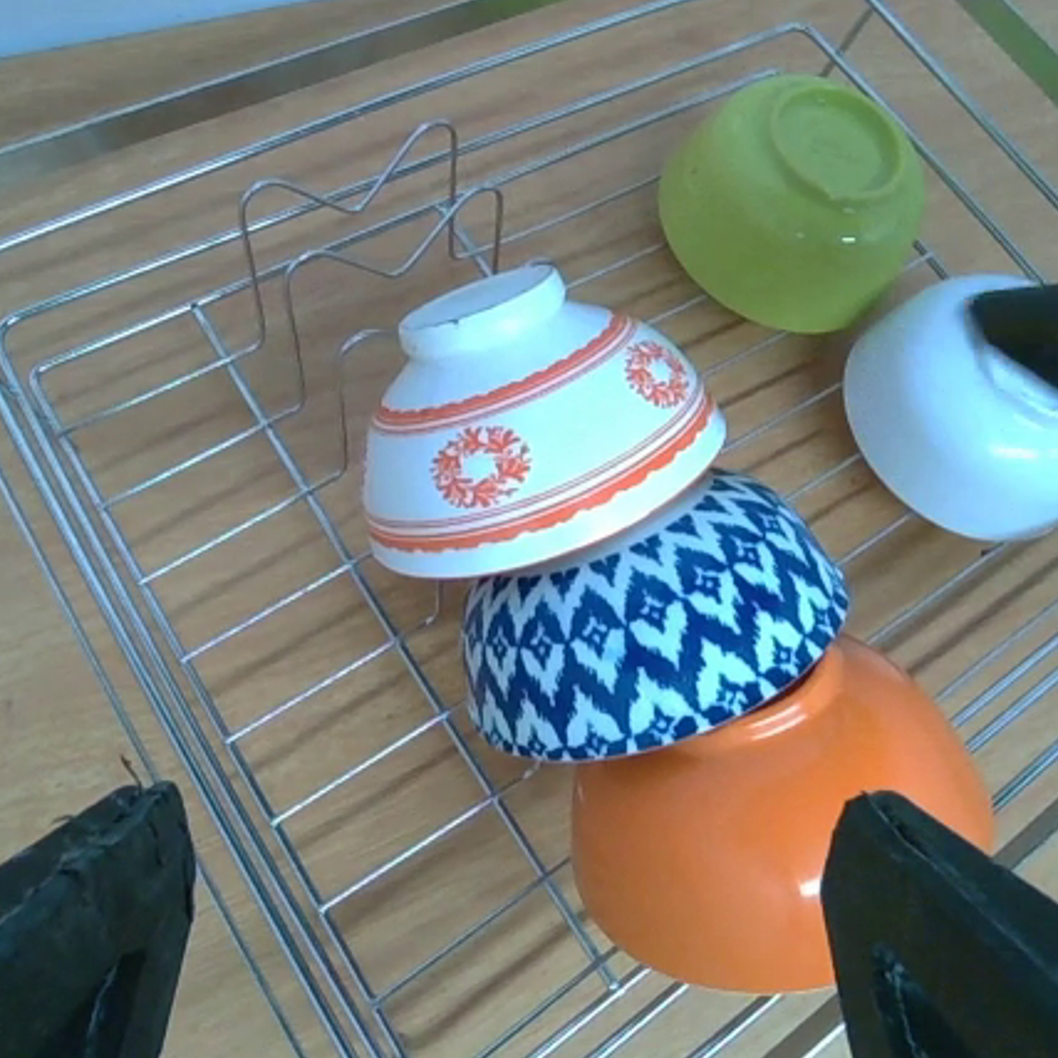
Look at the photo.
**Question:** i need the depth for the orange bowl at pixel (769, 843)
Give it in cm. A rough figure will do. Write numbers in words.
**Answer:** twenty-two centimetres

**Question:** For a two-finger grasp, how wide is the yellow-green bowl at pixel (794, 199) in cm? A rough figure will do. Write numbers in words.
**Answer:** ten centimetres

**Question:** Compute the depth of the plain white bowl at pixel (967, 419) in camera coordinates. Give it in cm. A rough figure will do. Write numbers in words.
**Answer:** thirty-five centimetres

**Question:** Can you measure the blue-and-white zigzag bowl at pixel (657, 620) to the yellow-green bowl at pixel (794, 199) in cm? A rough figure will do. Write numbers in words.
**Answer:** twenty-one centimetres

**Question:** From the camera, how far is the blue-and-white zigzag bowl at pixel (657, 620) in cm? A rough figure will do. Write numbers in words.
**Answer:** twenty-four centimetres

